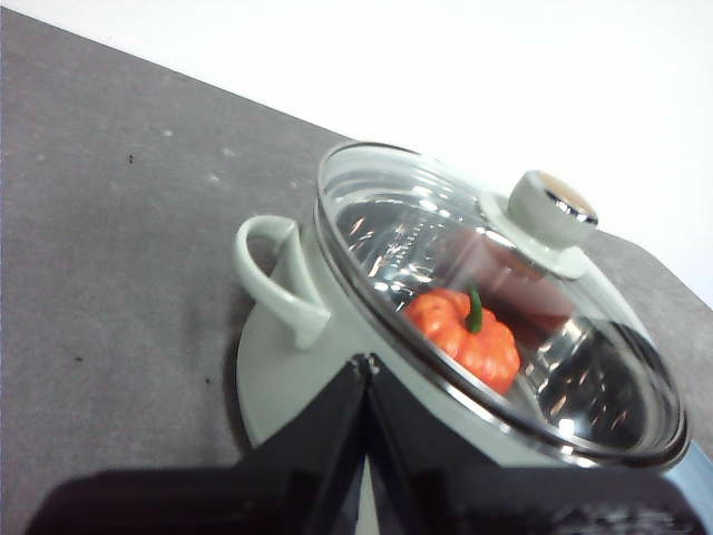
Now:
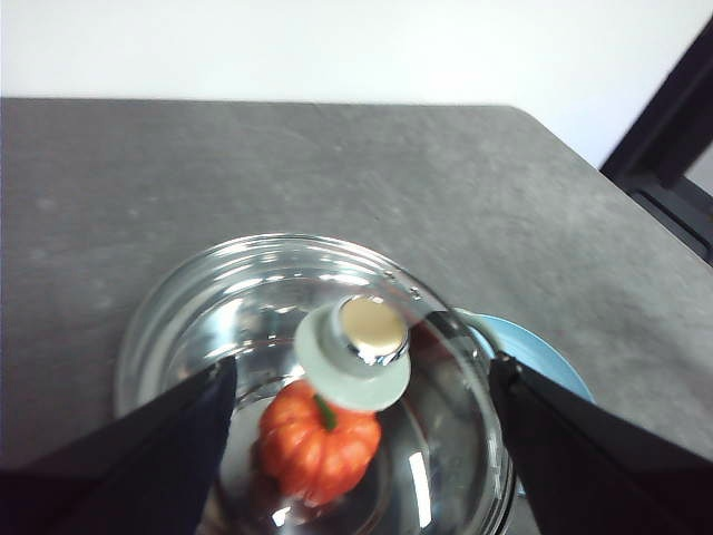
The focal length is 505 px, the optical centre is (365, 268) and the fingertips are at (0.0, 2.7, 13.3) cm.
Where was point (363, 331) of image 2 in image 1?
[557, 190]
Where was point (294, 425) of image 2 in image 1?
[440, 312]
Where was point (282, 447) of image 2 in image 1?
[426, 325]
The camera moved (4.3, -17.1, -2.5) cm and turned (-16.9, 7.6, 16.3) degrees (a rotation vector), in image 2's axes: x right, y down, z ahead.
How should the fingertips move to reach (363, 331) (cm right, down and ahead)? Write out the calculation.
In image 1: (557, 190)
Lens distortion: small
Corrected for the turn = (557, 190) rotated by (16.9, -7.6, -16.3) degrees = (447, -14)
Shift in y = -14 - 331 = -345 px
Pixels from centre = -14 - 268 = -282 px
Depth = (focal length * move down - pixels from centre * move ahead) / shift = (505 * (-17.1) - (-282) * (-2.5)) / (-345) = (-8635.5 - 705) / (-345) = -9340.5 / (-345) = 27.1 cm
Right of the camera = (x - centre x) * depth / focal length = (363 - 365) * 27.1 / 505 = -0.1 cm
Down from the camera = (y - centre y) * depth / focal length = (331 - 268) * 27.1 / 505 = 3.4 cm
Offset = (right, down, depth) - fingertips = (-0.1, 3.4, 27.1) - (0.0, 2.7, 13.3) = (-0.1, 0.7, 13.8) cm
Would the fingertips close on that exact spot? no
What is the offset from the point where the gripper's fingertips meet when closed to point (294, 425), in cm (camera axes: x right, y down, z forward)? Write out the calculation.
In image 1: (440, 312)
Lens distortion: small
Corrected for the turn = (440, 312) rotated by (16.9, -7.6, -16.3) degrees = (362, 150)
Shift in y = 150 - 425 = -275 px
Pixels from centre = 150 - 268 = -118 px
Depth = (focal length * move down - pixels from centre * move ahead) / shift = (505 * (-17.1) - (-118) * (-2.5)) / (-275) = (-8635.5 - 295) / (-275) = -8930.5 / (-275) = 32.5 cm
Right of the camera = (x - centre x) * depth / focal length = (294 - 365) * 32.5 / 505 = -4.6 cm
Down from the camera = (y - centre y) * depth / focal length = (425 - 268) * 32.5 / 505 = 10.1 cm
Offset = (right, down, depth) - fingertips = (-4.6, 10.1, 32.5) - (0.0, 2.7, 13.3) = (-4.6, 7.4, 19.2) cm
Would the fingertips close on that exact spot? no
